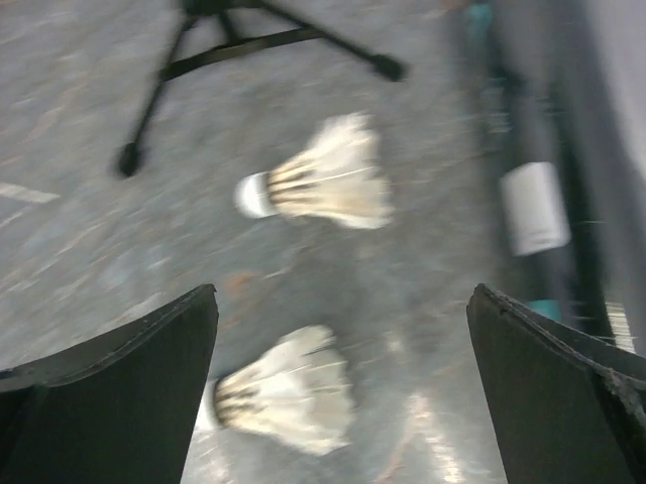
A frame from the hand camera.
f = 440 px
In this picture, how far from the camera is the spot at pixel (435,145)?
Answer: 275 mm
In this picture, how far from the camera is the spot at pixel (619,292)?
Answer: 224 mm
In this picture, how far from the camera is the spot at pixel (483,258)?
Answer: 260 mm
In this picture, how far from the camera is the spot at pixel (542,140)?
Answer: 242 mm
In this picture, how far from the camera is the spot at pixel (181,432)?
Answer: 117 mm
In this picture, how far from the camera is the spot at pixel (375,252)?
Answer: 266 mm
